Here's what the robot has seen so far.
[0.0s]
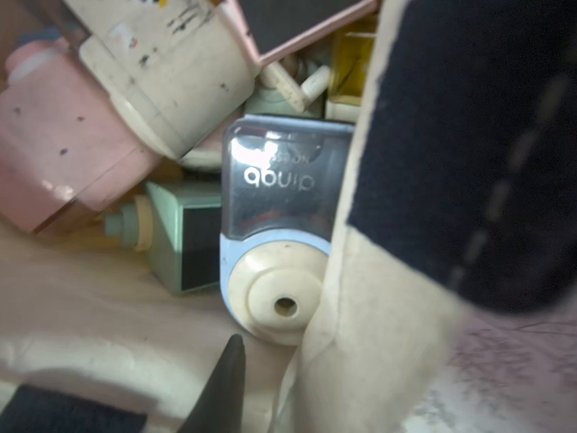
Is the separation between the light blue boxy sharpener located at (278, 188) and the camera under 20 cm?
Yes.
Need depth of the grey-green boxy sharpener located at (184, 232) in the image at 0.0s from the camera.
12.8 cm.
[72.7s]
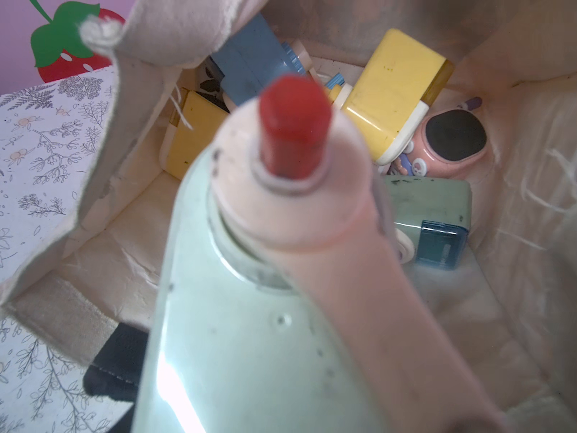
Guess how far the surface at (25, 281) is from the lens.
11.1 cm.
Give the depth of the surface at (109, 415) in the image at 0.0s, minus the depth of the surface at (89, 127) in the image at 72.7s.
-22.2 cm.
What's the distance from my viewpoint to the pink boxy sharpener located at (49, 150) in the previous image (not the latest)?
11.4 cm.
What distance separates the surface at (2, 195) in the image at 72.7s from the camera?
24.2 cm.
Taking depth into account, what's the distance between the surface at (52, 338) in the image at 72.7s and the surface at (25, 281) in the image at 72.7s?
3.5 cm.
